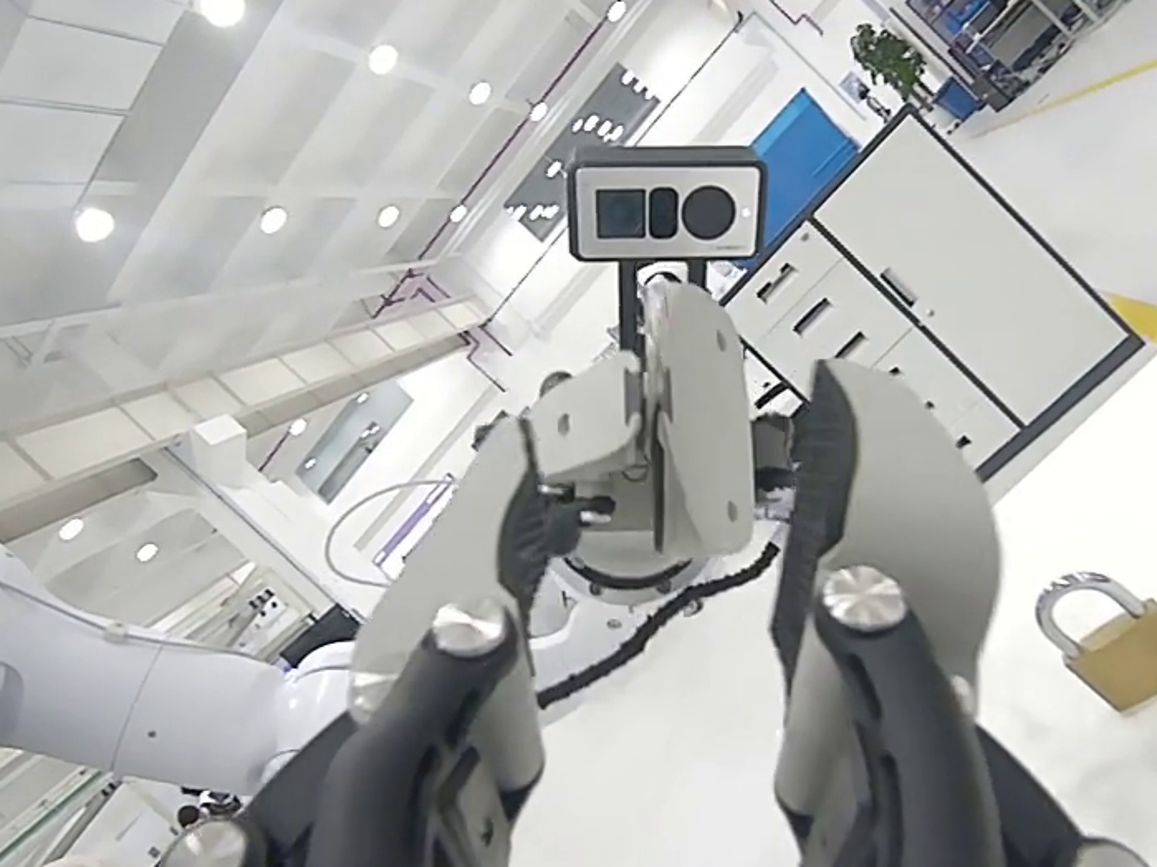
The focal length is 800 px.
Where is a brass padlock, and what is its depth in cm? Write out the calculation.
Pixel: (1144, 649)
Edges: (1079, 677), (1146, 601)
Span in pixels = √((1146 - 1079)² + (677 - 601)²) = 101 px
True span ≈ 4.0 cm
Distance = focal length · true span / span in pixels = 800 · 4.0 / 101 = 31.7 cm
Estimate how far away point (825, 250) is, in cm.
220.7
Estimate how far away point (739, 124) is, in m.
5.987
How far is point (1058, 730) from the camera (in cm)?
34.1
